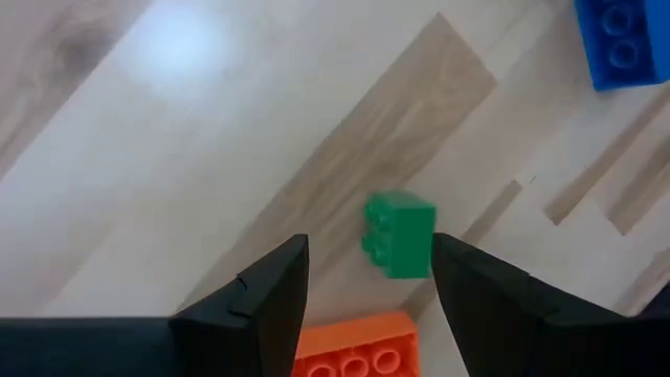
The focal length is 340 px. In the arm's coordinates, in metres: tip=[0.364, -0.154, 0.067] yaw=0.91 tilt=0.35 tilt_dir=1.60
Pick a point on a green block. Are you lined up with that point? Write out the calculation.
Green block: pixel (396, 242)
Going straight down, the gripper lands at: (327, 216)
Offset right in the image ≈ 0.021 m
Offset up in the image ≈ -0.005 m
Image right, in the arm's axes = (cos(yaw), sin(yaw)) = (cos(0.91), sin(0.91)) = (0.614, 0.790)
Image up, in the arm's axes = (-sin(yaw), cos(yaw)) = (-0.790, 0.614)
Move = offset right × image right + offset up × image up = 0.021 × (0.614, 0.790) + (-0.005) × (-0.790, 0.614) = (0.017, 0.014) m
Target = tip + move = (0.364, -0.154) + (0.017, 0.014) = (0.381, -0.140) m
Distance to move = √(0.017² + 0.014²) = 0.022 m
Lined up (within 0.02 m)? 0.022 ≥ 0.02, so no
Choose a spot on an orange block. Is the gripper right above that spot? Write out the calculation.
Orange block: pixel (363, 347)
Going straight down, the gripper lands at: (327, 216)
Offset right in the image ≈ 0.013 m
Offset up in the image ≈ -0.061 m
Image right, in the arm's axes = (cos(yaw), sin(yaw)) = (cos(0.91), sin(0.91)) = (0.614, 0.790)
Image up, in the arm's axes = (-sin(yaw), cos(yaw)) = (-0.790, 0.614)
Move = offset right × image right + offset up × image up = 0.013 × (0.614, 0.790) + (-0.061) × (-0.790, 0.614) = (0.056, -0.027) m
Target = tip + move = (0.364, -0.154) + (0.056, -0.027) = (0.420, -0.181) m
Distance to move = √(0.056² + (-0.027)²) = 0.062 m
Lined up (within 0.02 m)? 0.062 ≥ 0.02, so no
